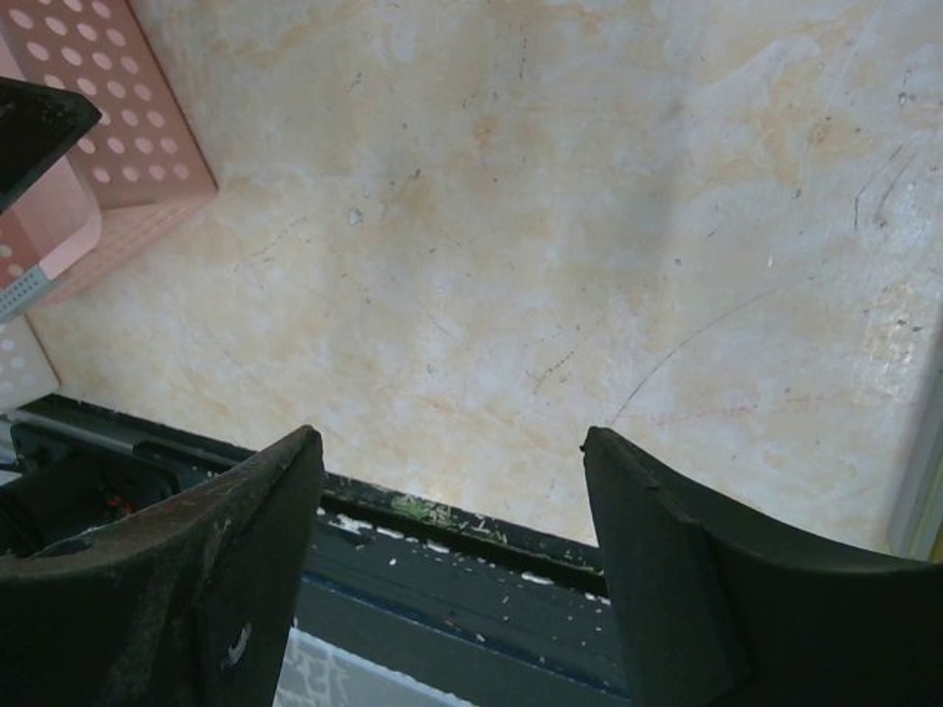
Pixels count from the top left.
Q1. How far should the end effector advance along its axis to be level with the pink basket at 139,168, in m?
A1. 0.177 metres.

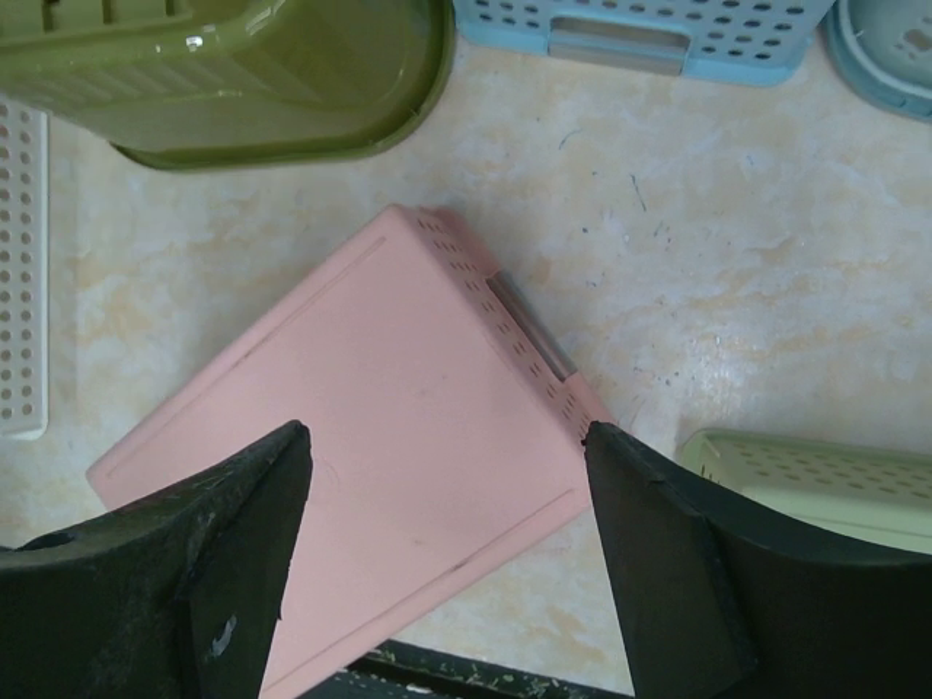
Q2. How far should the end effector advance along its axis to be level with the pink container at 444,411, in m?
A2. 0.091 metres.

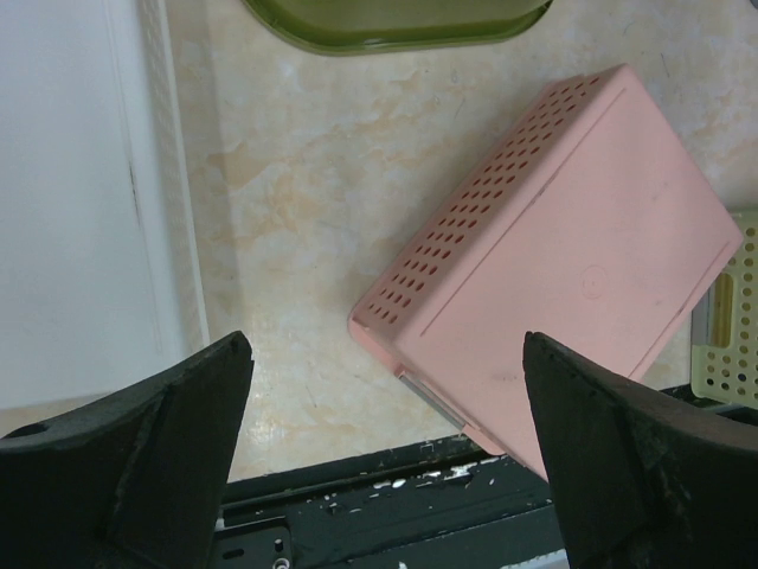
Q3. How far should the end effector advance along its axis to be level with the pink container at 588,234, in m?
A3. 0.164 metres.

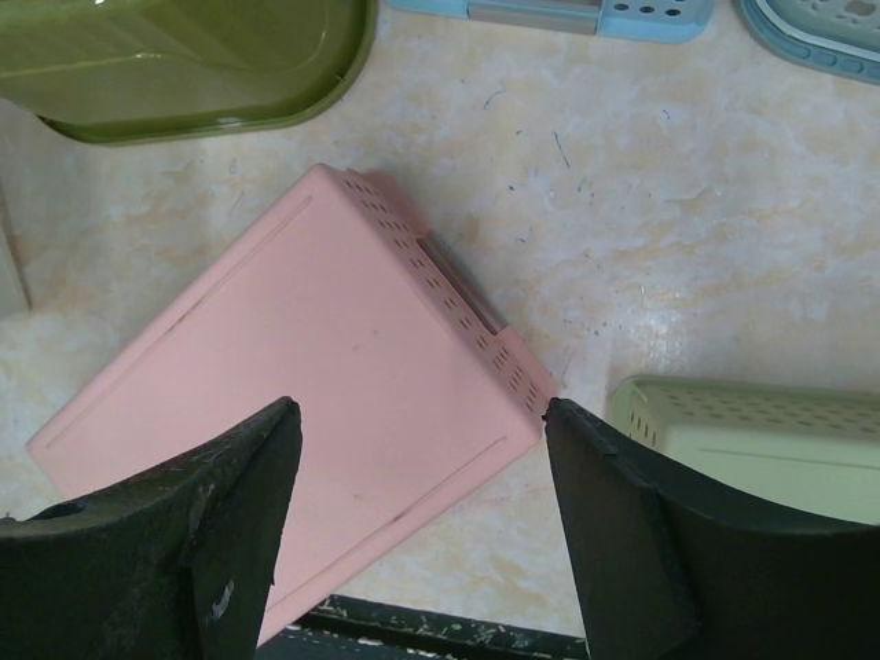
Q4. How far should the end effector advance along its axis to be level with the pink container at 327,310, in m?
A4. 0.117 metres.

